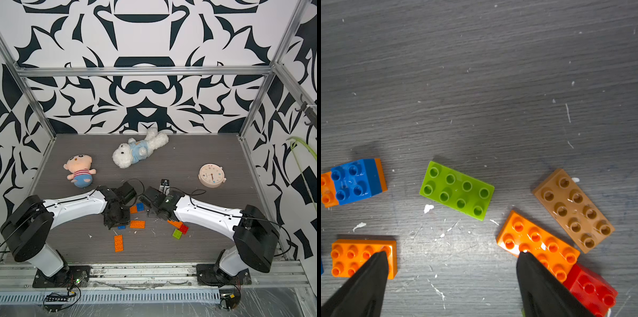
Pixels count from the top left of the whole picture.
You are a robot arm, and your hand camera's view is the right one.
true width of the green brick at (456,189) - 3.1 centimetres
the green brick at (456,189) overall length - 6.2 centimetres
